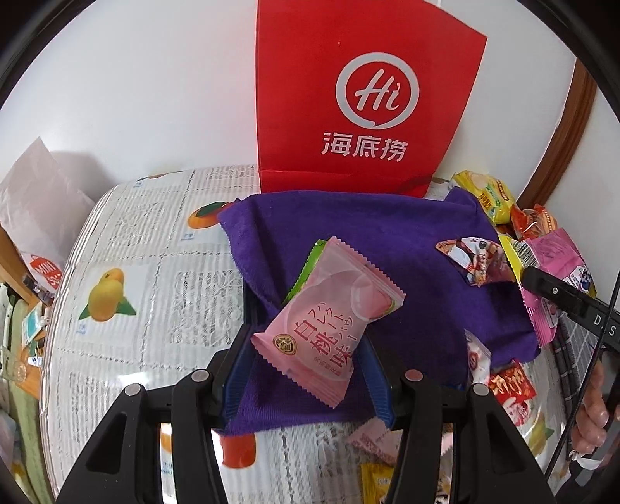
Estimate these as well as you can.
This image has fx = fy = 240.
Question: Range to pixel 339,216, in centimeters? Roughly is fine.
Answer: 26 cm

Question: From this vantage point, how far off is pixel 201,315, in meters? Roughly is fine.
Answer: 0.20 m

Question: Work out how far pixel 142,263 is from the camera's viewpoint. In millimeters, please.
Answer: 222 mm

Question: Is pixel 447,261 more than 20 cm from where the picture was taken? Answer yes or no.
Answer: yes

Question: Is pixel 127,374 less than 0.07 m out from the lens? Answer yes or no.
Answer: no

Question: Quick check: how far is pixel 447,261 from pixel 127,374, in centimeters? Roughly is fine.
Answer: 37 cm

